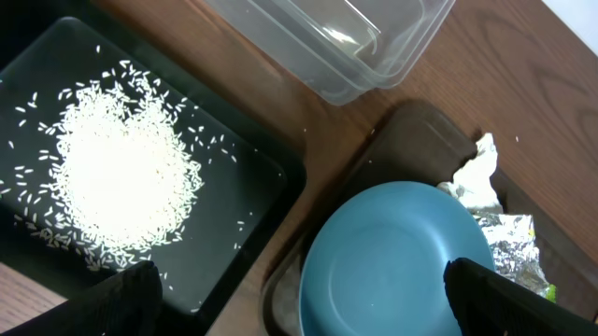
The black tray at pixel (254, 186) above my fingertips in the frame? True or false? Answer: true
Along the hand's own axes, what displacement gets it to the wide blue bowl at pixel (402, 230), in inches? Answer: right by 4 inches; down by 5 inches; forward by 8 inches
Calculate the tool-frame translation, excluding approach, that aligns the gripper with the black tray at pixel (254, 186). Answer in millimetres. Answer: left by 44 millimetres; down by 70 millimetres
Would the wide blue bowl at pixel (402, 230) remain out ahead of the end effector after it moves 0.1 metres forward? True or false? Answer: true
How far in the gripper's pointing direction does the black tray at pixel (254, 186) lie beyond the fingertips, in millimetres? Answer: 182 millimetres
